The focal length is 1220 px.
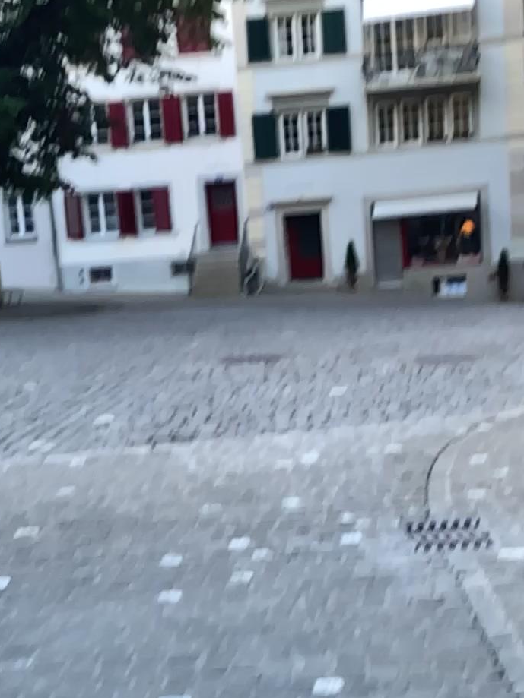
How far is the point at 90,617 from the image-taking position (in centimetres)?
447

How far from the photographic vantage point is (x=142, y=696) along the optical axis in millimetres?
3627

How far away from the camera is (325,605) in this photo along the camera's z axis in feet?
14.7

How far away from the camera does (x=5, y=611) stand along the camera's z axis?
14.9ft

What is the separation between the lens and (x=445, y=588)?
4.60 meters
